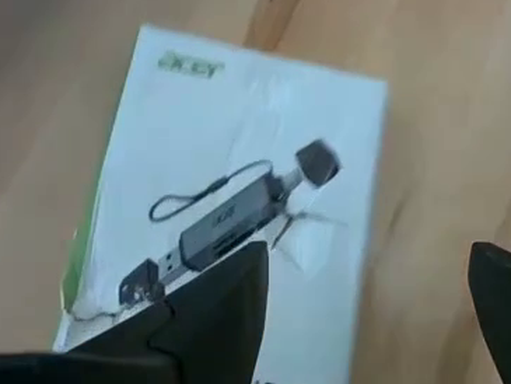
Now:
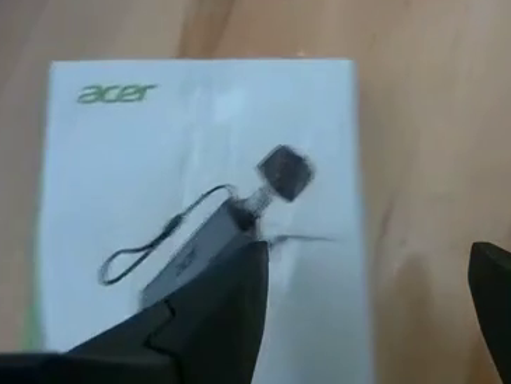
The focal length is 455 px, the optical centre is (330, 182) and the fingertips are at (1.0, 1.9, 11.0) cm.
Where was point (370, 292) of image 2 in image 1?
[366, 277]
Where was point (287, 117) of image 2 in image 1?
[327, 116]
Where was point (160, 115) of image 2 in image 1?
[223, 93]
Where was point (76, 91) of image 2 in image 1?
[157, 57]
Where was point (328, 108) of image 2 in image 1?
[361, 116]
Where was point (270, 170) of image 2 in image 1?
[305, 158]
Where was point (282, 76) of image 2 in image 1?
[329, 81]
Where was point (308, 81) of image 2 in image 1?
[349, 91]
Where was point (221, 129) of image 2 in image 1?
[272, 116]
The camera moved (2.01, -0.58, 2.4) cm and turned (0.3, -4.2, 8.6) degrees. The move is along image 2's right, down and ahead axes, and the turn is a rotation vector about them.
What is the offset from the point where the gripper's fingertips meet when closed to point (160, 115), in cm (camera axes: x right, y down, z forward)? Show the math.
Same point in image 1: (223, 93)
Lens distortion: small
Corrected for the turn = (223, 93) rotated by (-0.3, 4.2, -8.6) degrees = (246, 111)
Shift in x = 246 - 160 = 86 px
Pixels from centre = 246 - 330 = -84 px
Depth = (focal length · move right - pixels from centre · move ahead) / shift = (455 · 2.01 - (-84) · 2.4) / 86 = (914.55 - (-201.6)) / 86 = 1116.15 / 86 = 13.0 cm
Right of the camera = (x - centre x) · depth / focal length = (160 - 330) · 13.0 / 455 = -4.9 cm
Down from the camera = (y - centre y) · depth / focal length = (115 - 182) · 13.0 / 455 = -1.9 cm
Offset = (right, down, depth) - fingertips = (-4.9, -1.9, 13.0) - (1.0, 1.9, 11.0) = (-5.9, -3.8, 2.0) cm
Would the fingertips close on that exact spot? no
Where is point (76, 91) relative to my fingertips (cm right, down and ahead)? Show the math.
Same point in image 1: (157, 57)
Lens distortion: small
Corrected for the turn = (157, 57) rotated by (-0.3, 4.2, -8.6) degrees = (178, 87)
Shift in x = 178 - 76 = 102 px
Pixels from centre = 178 - 330 = -152 px
Depth = (focal length · move right - pixels from centre · move ahead) / shift = (455 · 2.01 - (-152) · 2.4) / 102 = (914.55 - (-364.8)) / 102 = 1279.35 / 102 = 12.5 cm
Right of the camera = (x - centre x) · depth / focal length = (76 - 330) · 12.5 / 455 = -7.0 cm
Down from the camera = (y - centre y) · depth / focal length = (91 - 182) · 12.5 / 455 = -2.5 cm
Offset = (right, down, depth) - fingertips = (-7.0, -2.5, 12.5) - (1.0, 1.9, 11.0) = (-8.0, -4.4, 1.5) cm
Would the fingertips close on that exact spot? no
